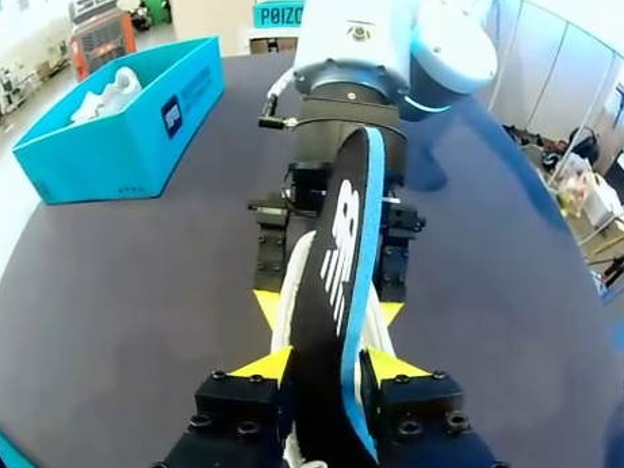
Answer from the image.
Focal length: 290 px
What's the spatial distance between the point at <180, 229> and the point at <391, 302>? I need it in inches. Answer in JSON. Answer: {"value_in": 10.2}
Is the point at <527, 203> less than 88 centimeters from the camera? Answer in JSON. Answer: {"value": true}
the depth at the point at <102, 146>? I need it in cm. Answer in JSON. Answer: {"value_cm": 28.6}
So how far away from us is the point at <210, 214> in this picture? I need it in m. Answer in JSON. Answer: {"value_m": 0.343}
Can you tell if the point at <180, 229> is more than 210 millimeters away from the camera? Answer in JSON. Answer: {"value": true}
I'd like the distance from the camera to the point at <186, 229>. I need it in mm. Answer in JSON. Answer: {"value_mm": 328}
